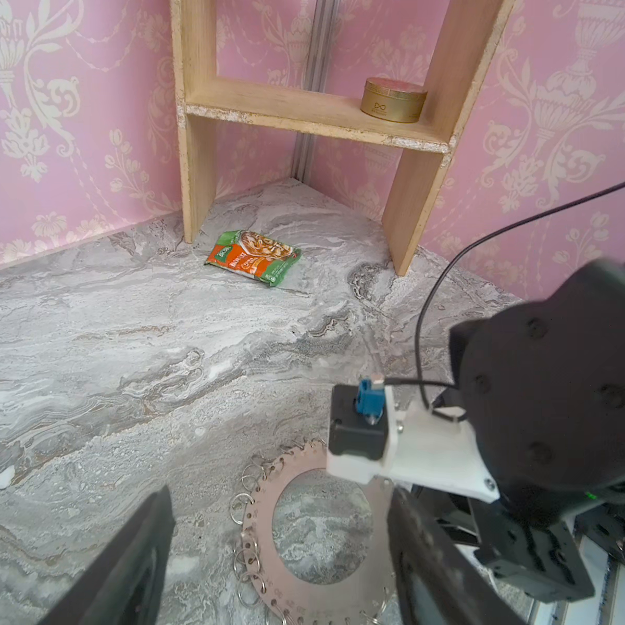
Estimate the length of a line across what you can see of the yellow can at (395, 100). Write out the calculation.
Real size ~ 9.3 cm
Endpoints: (363, 94), (422, 106)
Apparent size = sqrt((422 - 363)**2 + (106 - 94)**2) = 60 px
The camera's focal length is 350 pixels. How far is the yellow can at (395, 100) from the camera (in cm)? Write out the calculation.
Depth = focal length * real size / apparent size = 350 * 9.3 / 60 = 54.3 cm
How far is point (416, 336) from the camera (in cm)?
50.8
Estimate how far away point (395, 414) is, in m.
0.203
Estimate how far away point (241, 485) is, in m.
0.339
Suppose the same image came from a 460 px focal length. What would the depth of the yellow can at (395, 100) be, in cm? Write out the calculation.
Depth = focal length * real size / apparent size = 460 * 9.3 / 60 = 71.3 cm
